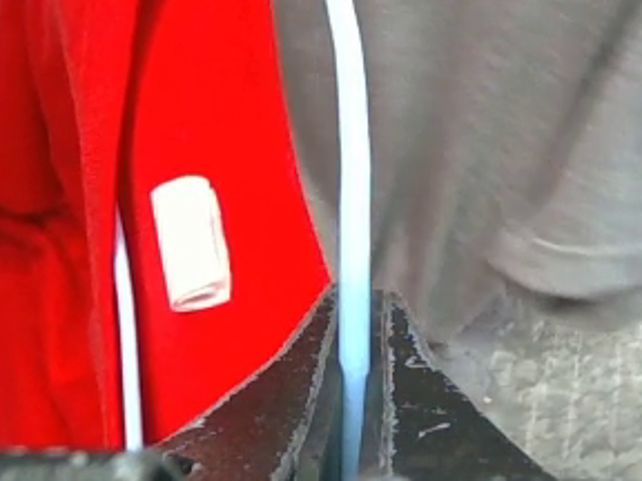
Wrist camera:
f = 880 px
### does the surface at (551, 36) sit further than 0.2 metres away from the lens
yes

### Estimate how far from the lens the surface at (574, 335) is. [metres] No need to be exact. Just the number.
0.66

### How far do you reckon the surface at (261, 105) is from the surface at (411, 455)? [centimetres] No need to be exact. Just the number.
13

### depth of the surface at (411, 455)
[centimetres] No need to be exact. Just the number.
8

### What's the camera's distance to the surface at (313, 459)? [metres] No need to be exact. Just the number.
0.08

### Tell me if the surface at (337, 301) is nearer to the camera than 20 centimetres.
yes

